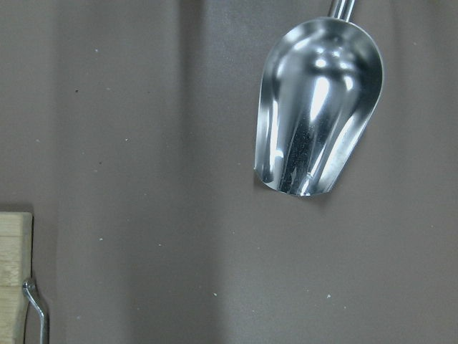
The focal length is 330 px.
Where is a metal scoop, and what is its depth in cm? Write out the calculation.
Position in the image: (318, 107)
Opposite edges: (303, 196), (333, 15)
Apparent size = √((333 − 303)² + (196 − 15)²) = 183 px
Real size ≈ 14.9 cm
Depth = focal length × real size ÷ apparent size = 330 × 14.9 ÷ 183 = 26.9 cm
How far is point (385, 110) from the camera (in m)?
0.307
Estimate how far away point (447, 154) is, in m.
0.303
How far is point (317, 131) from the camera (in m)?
0.284
